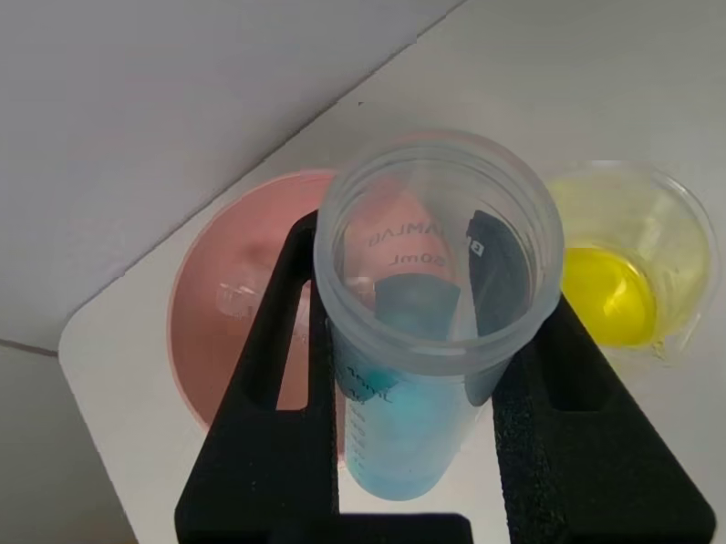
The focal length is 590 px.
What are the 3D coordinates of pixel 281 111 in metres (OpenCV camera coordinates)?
(-0.054, -0.106, 0.384)

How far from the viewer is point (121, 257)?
0.40 m

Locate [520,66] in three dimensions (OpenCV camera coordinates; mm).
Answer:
(103, -134, 380)

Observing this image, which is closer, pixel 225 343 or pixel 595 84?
pixel 225 343

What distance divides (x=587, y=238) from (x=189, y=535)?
0.31 meters

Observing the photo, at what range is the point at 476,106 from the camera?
1.251ft

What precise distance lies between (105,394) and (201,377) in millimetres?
125

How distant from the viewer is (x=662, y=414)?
1.007 feet

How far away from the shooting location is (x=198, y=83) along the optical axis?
0.32 metres

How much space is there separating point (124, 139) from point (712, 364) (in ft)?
1.10

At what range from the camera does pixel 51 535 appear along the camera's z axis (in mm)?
734

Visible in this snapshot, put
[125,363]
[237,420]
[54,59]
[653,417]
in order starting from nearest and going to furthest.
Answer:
1. [237,420]
2. [54,59]
3. [653,417]
4. [125,363]

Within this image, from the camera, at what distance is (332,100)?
0.41m

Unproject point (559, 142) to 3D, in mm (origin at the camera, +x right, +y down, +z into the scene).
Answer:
(121, -80, 360)

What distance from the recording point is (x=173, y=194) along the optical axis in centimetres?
38.1

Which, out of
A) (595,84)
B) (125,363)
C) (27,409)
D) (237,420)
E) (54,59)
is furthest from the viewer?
(27,409)

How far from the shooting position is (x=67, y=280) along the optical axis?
382 millimetres

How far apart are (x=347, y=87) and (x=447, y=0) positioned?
3.52 inches

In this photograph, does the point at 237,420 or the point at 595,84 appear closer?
the point at 237,420

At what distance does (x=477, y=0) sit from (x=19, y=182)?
0.31 meters

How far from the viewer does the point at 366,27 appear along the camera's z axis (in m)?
0.37

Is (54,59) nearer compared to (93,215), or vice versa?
(54,59)

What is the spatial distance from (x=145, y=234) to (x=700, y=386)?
344 mm
